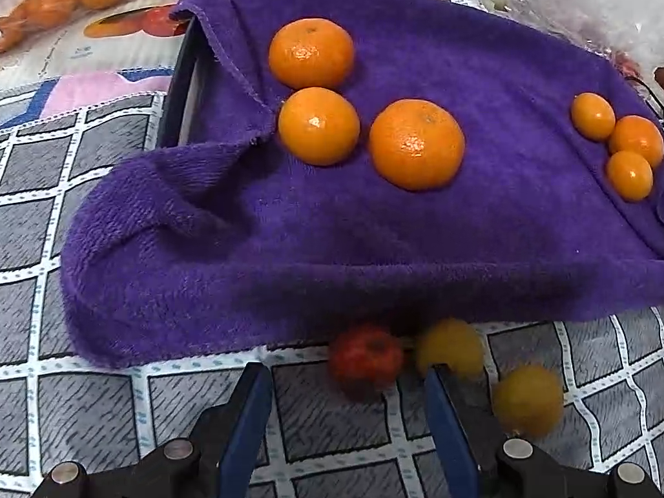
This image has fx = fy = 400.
<question>Toward which side of the frame must the purple towel near (209, 245) be moved to get to the red fruit near (367, 358)? Say left or right.
Options: right | left</question>
<answer>right</answer>
<question>Quick one: the red fruit near (367, 358) narrower than 10 mm?
Options: Yes | No</question>
<answer>No</answer>
